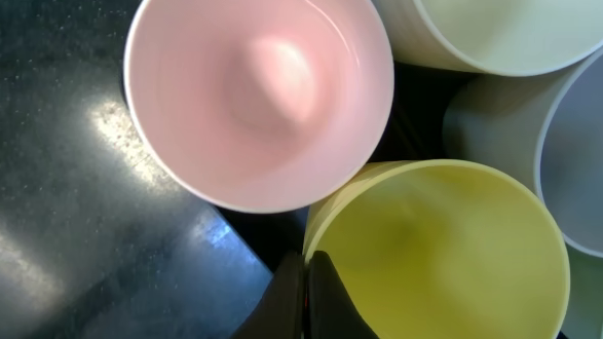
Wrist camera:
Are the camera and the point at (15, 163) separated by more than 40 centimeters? No
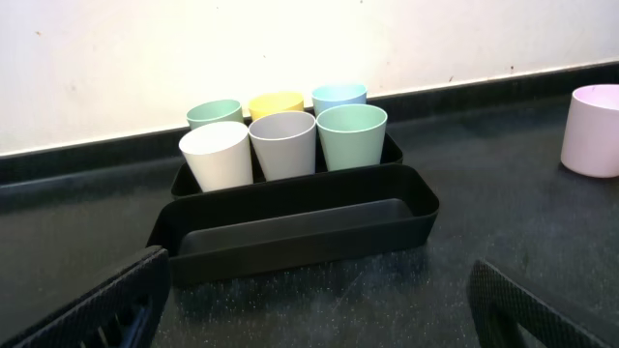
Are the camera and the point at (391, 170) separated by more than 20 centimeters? Yes
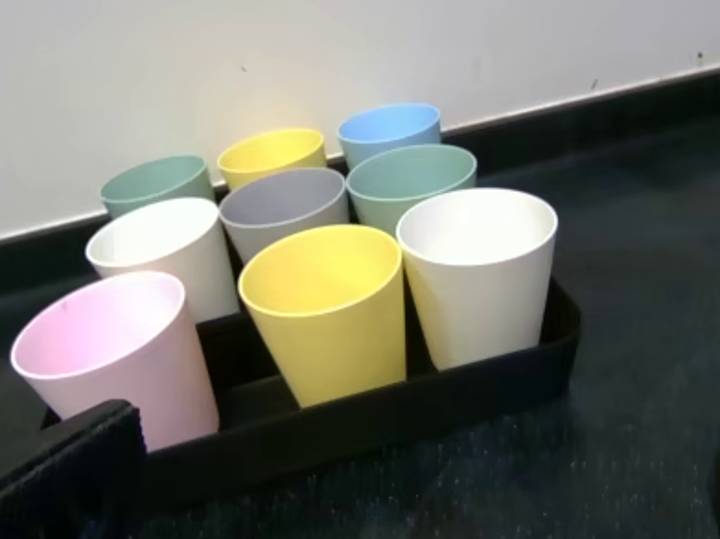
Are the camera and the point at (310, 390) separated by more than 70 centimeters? No
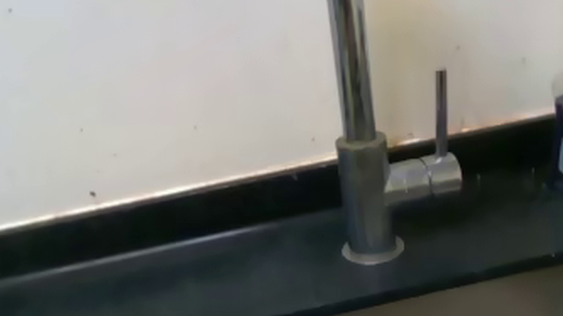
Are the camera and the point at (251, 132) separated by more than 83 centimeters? No
